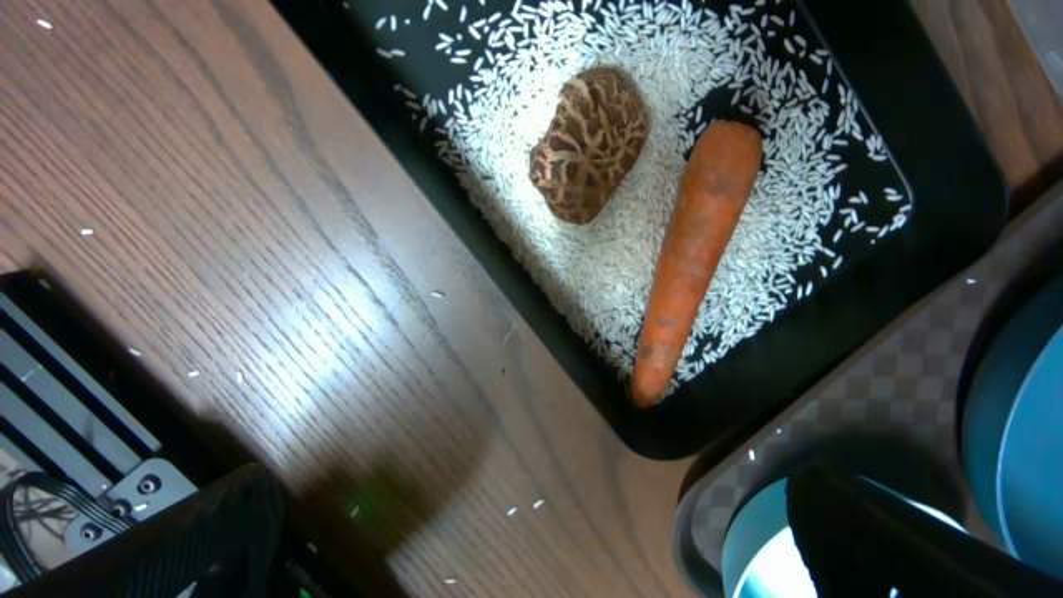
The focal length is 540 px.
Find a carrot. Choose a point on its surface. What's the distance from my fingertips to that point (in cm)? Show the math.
Where the fingertips would meet: pixel (530, 491), depth ≈ 9.5 cm
Carrot: pixel (724, 158), depth ≈ 22.1 cm
Ahead = object depth - fingertip depth = 22.1 - 9.5 = 12.6 cm
Right of the fingertips ≈ 7.8 cm
Down from the fingertips ≈ -9.2 cm
Distance = √(ahead² + right² + down²) = √(12.6² + 7.8² + (-9.2)²) = 17.4 cm
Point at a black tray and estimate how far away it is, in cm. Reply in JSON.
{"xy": [710, 416], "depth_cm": 26.3}
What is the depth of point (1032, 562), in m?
0.295
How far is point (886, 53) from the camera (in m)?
0.219
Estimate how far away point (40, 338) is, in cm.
24.1
